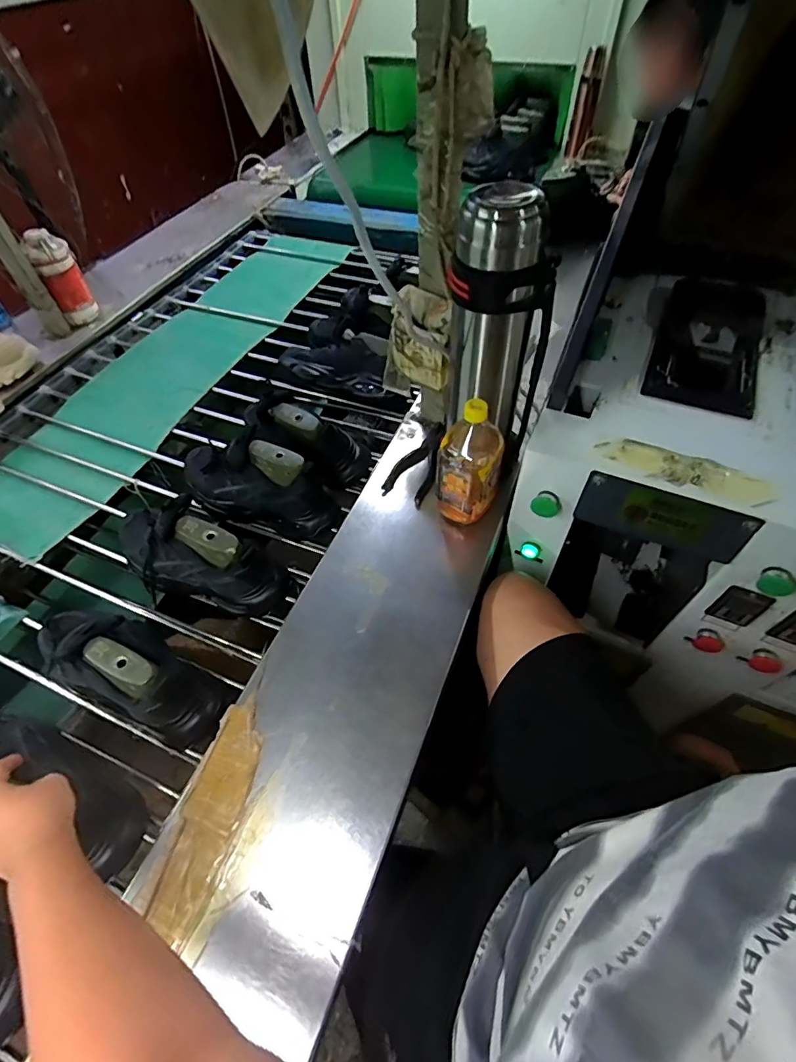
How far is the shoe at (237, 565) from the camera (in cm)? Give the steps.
Edges: (131, 515), (267, 615)
True size across the line of sight ~ 25.2 cm
Size in pixels = sqrt((267 - 131)**2 + (615 - 515)**2) = 169 px
Focal length ~ 480 px
Distance = focal length * true size / size in pixels = 480 * 25.2 / 169 = 71.6 cm
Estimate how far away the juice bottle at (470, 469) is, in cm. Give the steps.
Edges: (480, 398), (458, 525)
True size across the line of sight ~ 18.8 cm
Size in pixels = sqrt((480 - 458)**2 + (525 - 398)**2) = 129 px
Distance = focal length * true size / size in pixels = 480 * 18.8 / 129 = 70.0 cm
